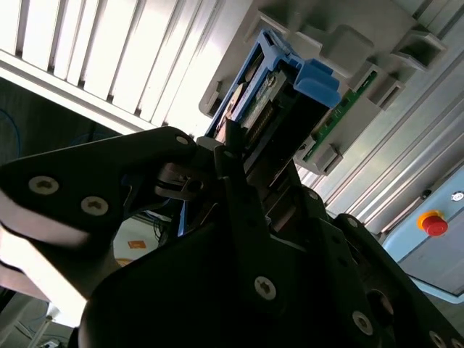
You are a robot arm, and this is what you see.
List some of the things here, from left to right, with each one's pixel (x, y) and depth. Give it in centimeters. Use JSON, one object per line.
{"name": "green circuit board", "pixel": [351, 97], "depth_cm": 34.4}
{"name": "red emergency stop button", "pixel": [434, 226], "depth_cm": 39.7}
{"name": "light blue control panel", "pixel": [436, 265], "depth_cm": 47.1}

